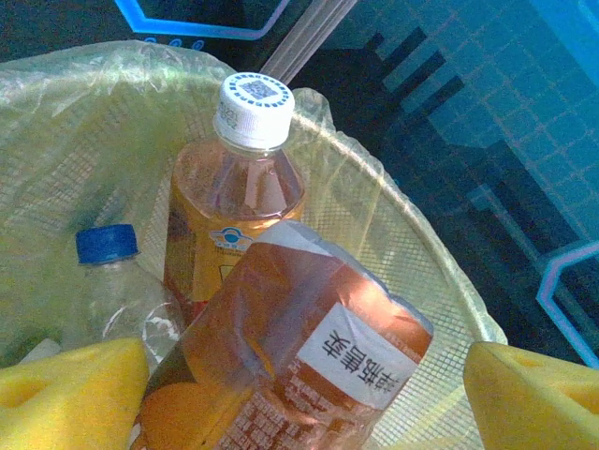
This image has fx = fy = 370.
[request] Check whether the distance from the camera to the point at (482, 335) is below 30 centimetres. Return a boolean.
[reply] true
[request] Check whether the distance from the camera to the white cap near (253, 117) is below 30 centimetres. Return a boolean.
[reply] true
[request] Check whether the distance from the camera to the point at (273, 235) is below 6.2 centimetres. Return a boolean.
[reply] false
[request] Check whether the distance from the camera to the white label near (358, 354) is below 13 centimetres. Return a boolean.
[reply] true
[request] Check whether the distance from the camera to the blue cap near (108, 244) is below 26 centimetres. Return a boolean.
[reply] true
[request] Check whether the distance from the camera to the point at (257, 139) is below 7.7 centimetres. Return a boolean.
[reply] false
